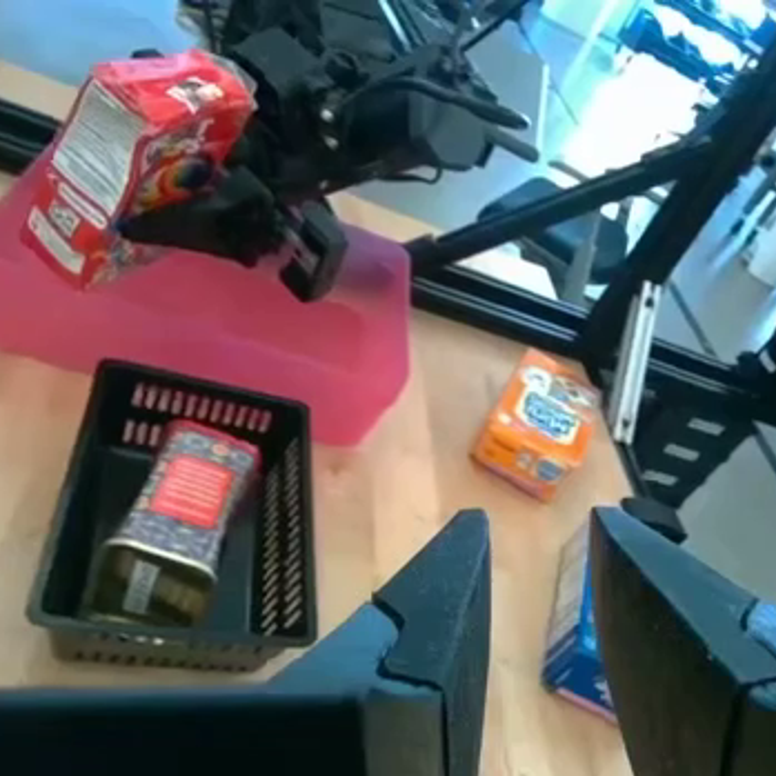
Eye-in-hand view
The end effector points straight at the red cereal box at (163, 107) after shifting 0.15 meters left and 0.07 meters up.
The camera is separated from the red cereal box by 0.33 meters.
To touch the basket at (267, 579), the robot must shift its gripper 0.11 meters left, 0.15 meters down and 0.21 meters forward.
